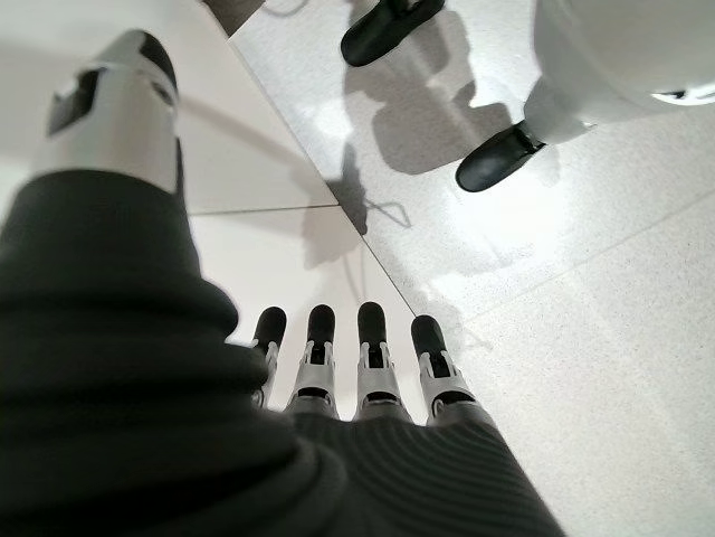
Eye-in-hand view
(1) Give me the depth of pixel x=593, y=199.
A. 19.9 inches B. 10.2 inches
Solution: A.
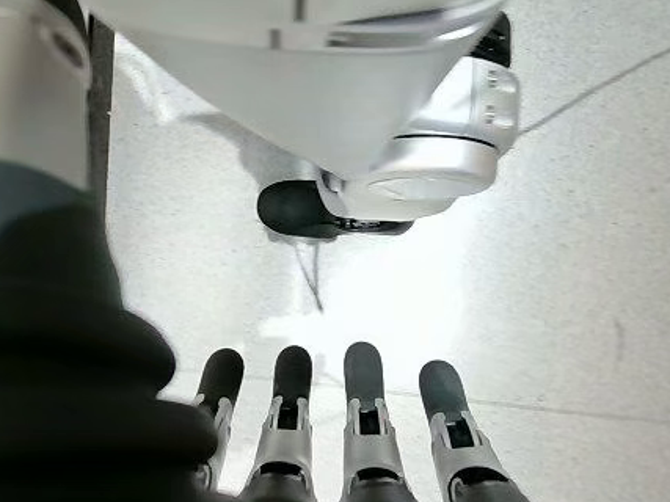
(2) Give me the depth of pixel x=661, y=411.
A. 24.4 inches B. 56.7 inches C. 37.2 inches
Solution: A.
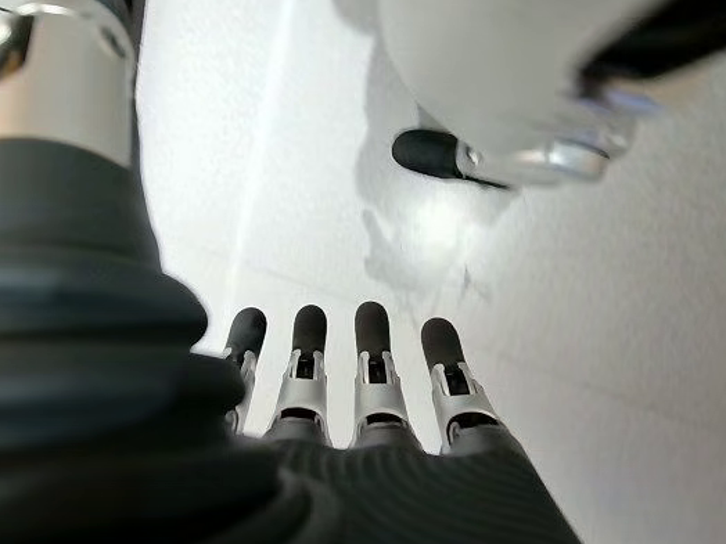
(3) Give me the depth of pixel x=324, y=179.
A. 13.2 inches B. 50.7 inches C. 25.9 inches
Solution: C.
